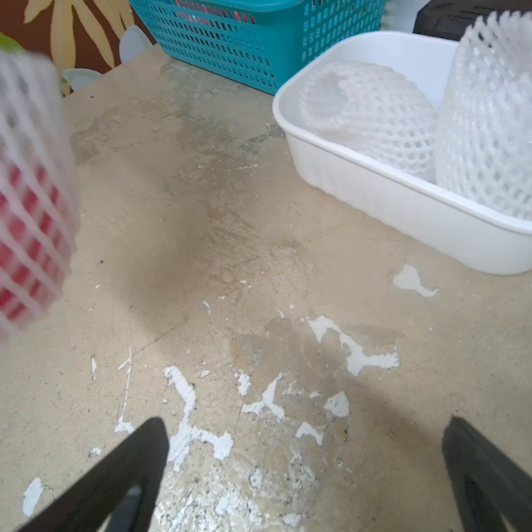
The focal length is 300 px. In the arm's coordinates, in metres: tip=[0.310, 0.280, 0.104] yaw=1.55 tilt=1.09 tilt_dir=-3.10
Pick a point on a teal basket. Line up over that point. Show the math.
Teal basket: at (253, 41)
Going straight down, the gripper lands at: (323, 463)
Offset right in the image ≈ -0.058 m
Offset up in the image ≈ 0.347 m
Image right, in the arm's axes = (cos(yaw), sin(yaw)) = (cos(1.55), sin(1.55)) = (0.021, 1.000)
Image up, in the arm's axes = (-sin(yaw), cos(yaw)) = (-1.000, 0.021)
Move = offset right × image right + offset up × image up = -0.058 × (0.021, 1.000) + 0.347 × (-1.000, 0.021) = (-0.348, -0.051) m
Target = tip + move = (0.310, 0.280) + (-0.348, -0.051) = (-0.038, 0.229) m
Length of the move = √((-0.348)² + (-0.051)²) = 0.352 m
Lined up before moving (within 0.02 m)? 0.352 ≥ 0.02, so no
